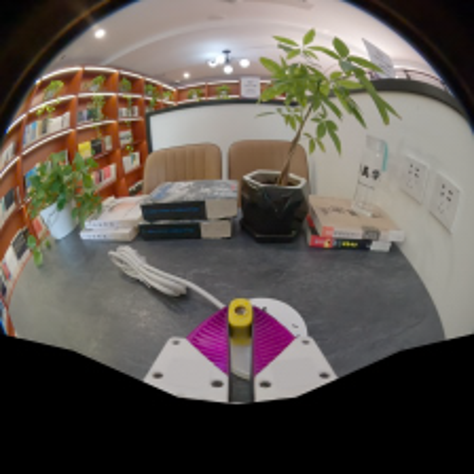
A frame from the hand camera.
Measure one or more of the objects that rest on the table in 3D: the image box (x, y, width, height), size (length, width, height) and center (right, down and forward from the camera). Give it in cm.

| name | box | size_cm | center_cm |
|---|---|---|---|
| white coiled cable | [108, 245, 116, 64] | [21.8, 3.5, 4.3] | [-12.7, 6.4, 25.9] |

